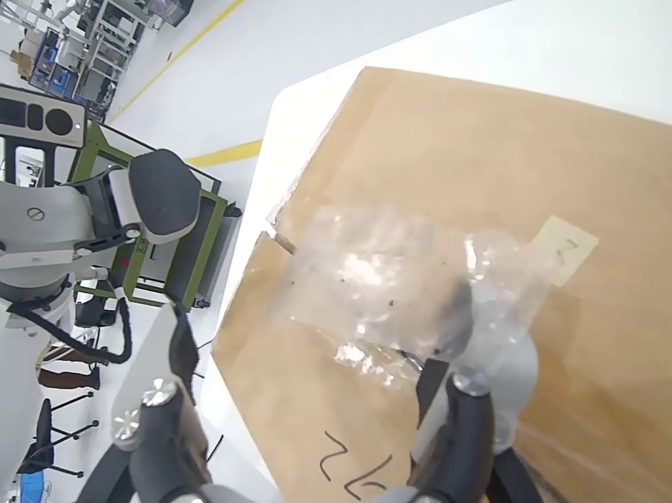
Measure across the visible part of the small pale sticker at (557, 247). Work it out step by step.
Real size ≈ 1.8 cm
Edges: (538, 232), (580, 264)
Apparent size = √((580 − 538)² + (264 − 232)²) = 53 px
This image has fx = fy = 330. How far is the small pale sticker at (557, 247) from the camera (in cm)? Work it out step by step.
Distance = focal length × real size / apparent size = 330 × 1.8 / 53 = 11.2 cm
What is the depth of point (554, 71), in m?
0.262
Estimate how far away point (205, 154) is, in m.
2.250
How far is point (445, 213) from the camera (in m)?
0.146
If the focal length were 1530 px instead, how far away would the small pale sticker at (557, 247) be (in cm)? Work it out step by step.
Distance = focal length × real size / apparent size = 1530 × 1.8 / 53 = 52.0 cm
